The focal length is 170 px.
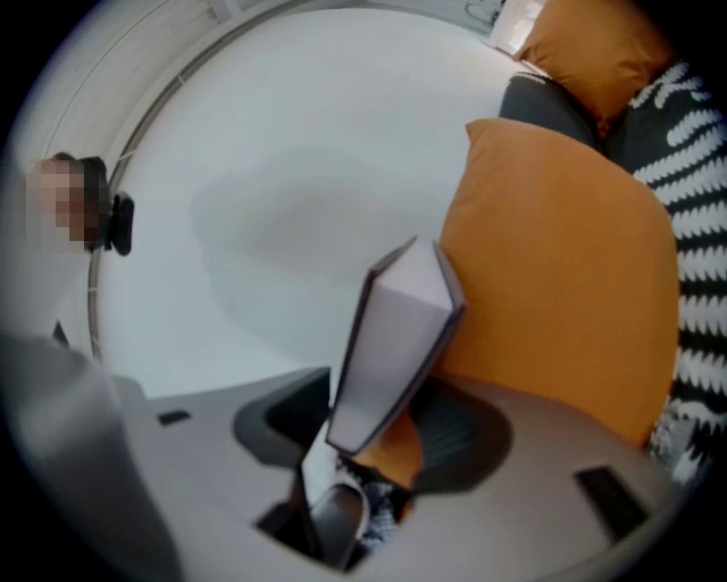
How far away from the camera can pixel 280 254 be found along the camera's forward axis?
1.061 ft

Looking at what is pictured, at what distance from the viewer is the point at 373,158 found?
0.307 m

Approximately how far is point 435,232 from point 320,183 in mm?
250

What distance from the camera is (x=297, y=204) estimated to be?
319 mm

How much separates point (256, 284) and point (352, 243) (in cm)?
22.4

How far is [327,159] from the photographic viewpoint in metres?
0.312

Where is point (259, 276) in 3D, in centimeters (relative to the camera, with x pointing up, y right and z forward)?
(2.1, -22.8, 32.8)

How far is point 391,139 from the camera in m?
0.303

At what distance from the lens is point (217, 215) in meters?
0.332

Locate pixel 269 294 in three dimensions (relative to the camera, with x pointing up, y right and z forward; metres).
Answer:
(-0.017, -0.202, 0.327)

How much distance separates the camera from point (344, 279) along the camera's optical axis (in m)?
0.316

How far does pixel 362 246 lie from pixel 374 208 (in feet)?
0.251

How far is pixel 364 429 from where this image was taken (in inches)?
3.31

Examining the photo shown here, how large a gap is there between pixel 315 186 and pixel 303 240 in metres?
0.115

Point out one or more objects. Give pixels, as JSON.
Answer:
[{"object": "book", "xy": [391, 335]}]
